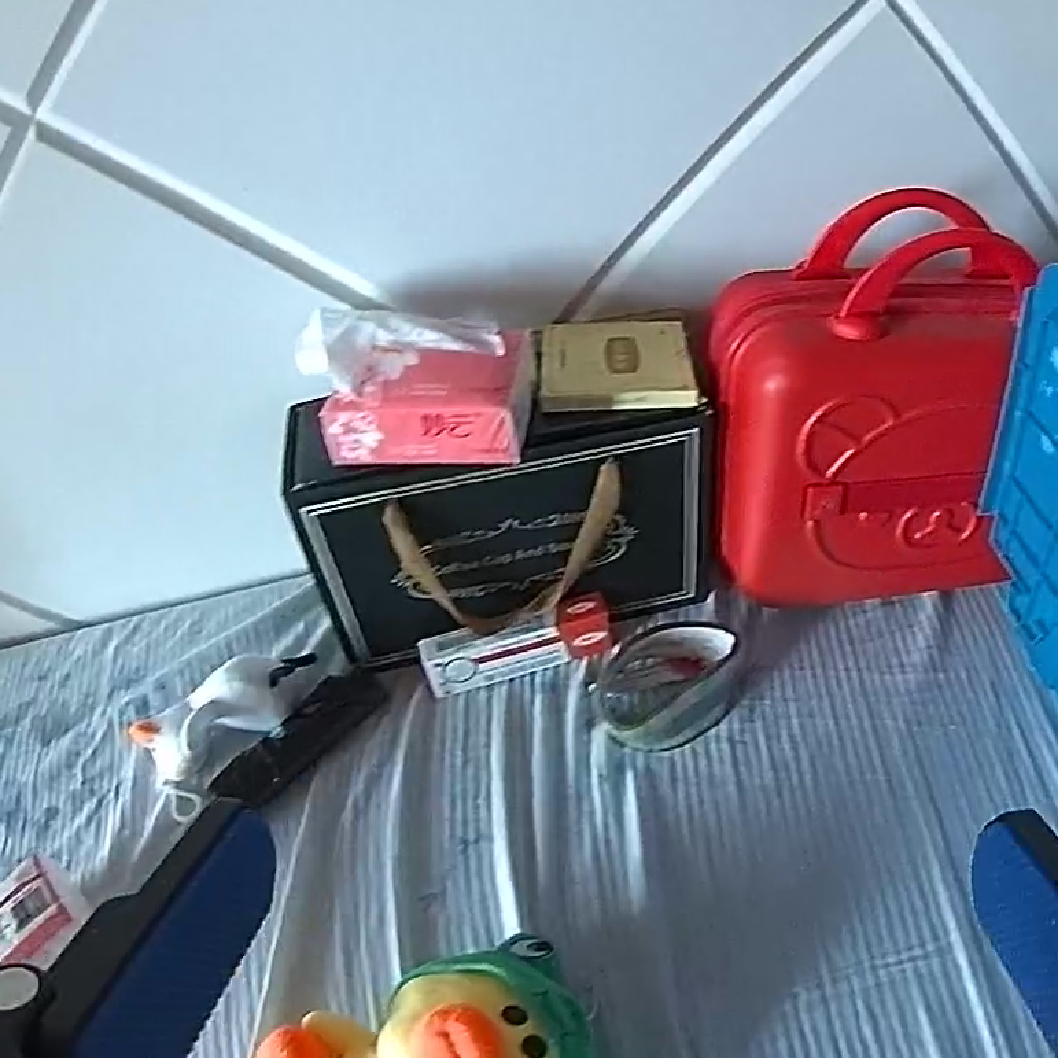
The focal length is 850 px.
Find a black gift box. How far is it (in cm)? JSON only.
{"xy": [497, 534], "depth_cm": 56.4}
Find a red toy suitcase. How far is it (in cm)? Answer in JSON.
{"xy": [856, 384], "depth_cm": 50.2}
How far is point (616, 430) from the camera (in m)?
0.54
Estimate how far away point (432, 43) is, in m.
0.46
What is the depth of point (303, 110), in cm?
46.7
